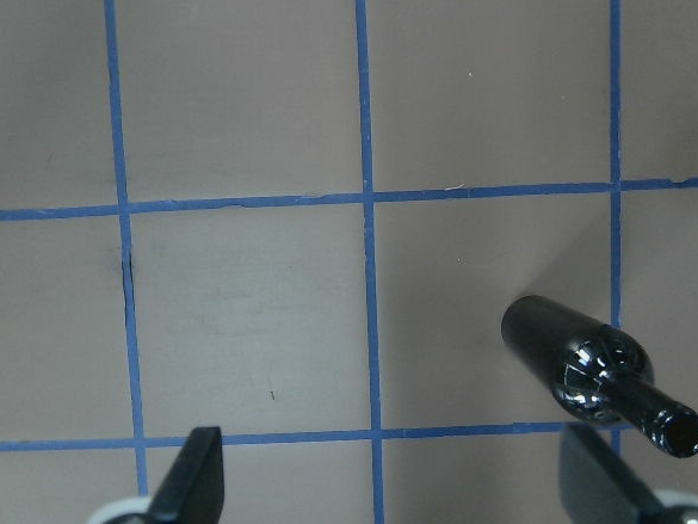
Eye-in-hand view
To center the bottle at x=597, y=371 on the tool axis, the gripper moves 159 millimetres right and 55 millimetres down.
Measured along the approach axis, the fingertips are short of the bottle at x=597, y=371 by 209 millimetres.
